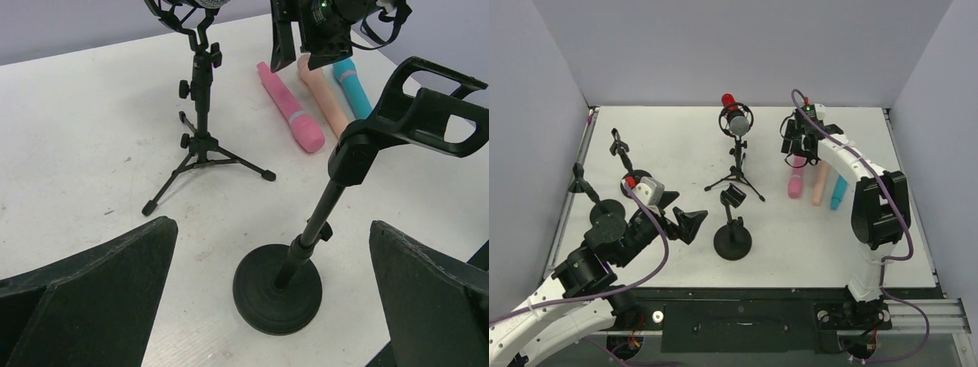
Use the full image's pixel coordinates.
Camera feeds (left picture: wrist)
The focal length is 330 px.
Along the tool's pointing axis, how far past the tip is the round-base stand near x=276, y=293? [m]
Approx. 0.077 metres.
